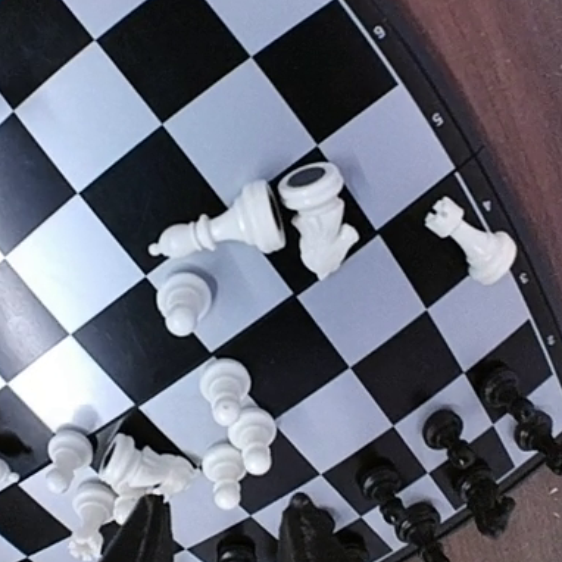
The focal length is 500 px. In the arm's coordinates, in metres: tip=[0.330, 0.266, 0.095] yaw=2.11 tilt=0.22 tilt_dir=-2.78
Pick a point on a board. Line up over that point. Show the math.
Board: at (159, 53)
Spot straight below the gripper: (217, 392)
Error right in the image ≈ -0.014 m
Error up in the image ≈ 0.099 m
Image right, in the arm's axes = (cos(yaw), sin(yaw)) = (cos(2.11), sin(2.11)) = (-0.513, 0.858)
Image up, in the arm's axes = (-sin(yaw), cos(yaw)) = (-0.858, -0.513)
Move = error right × image right + error up × image up = -0.014 × (-0.513, 0.858) + 0.099 × (-0.858, -0.513) = (-0.078, -0.063) m
Target = tip + move = (0.330, 0.266) + (-0.078, -0.063) = (0.252, 0.203) m
Distance to move = √((-0.078)² + (-0.063)²) = 0.100 m
Lined up before moving (within 0.02 m)? 0.100 ≥ 0.02, so no
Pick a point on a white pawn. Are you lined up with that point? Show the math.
White pawn: at (250, 434)
Spot straight below the gripper: (217, 392)
Error right in the image ≈ 0.010 m
Error up in the image ≈ -0.018 m
Image right, in the arm's axes = (cos(yaw), sin(yaw)) = (cos(2.11), sin(2.11)) = (-0.513, 0.858)
Image up, in the arm's axes = (-sin(yaw), cos(yaw)) = (-0.858, -0.513)
Move = error right × image right + error up × image up = 0.010 × (-0.513, 0.858) + (-0.018) × (-0.858, -0.513) = (0.010, 0.018) m
Target = tip + move = (0.330, 0.266) + (0.010, 0.018) = (0.340, 0.284) m
Distance to move = √(0.010² + 0.018²) = 0.021 m
Lined up (within 0.02 m)? 0.021 ≥ 0.02, so no
